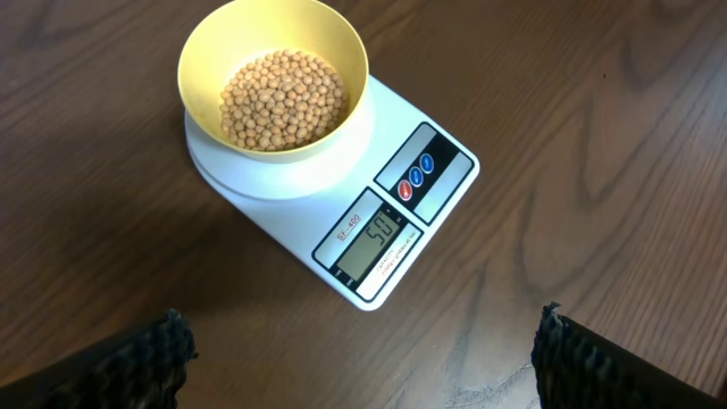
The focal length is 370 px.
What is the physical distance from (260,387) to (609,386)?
9.42 inches

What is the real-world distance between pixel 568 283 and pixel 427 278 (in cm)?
11.2

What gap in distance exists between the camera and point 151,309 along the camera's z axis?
0.27m

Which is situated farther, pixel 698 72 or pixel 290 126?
pixel 698 72

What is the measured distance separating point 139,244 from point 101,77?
0.515ft

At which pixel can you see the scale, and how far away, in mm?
[391, 222], 277 mm

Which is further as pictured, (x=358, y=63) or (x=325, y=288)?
(x=325, y=288)

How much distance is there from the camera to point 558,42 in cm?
35.7

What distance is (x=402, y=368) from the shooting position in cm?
26.5

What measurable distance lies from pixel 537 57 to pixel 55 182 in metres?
0.43

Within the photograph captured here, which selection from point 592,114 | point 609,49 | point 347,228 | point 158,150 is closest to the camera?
point 347,228

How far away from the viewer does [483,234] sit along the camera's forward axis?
0.30 meters

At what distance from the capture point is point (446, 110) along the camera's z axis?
328mm

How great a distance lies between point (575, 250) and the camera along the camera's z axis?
11.70 inches

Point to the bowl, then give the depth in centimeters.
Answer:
[335, 46], 26.4 centimeters

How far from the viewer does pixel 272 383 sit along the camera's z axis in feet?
0.84

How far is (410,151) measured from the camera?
0.29 m

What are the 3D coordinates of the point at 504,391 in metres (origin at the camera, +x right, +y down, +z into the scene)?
(0.100, 0.134, 0.264)

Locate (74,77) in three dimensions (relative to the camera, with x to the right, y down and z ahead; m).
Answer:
(-0.253, -0.110, 0.316)
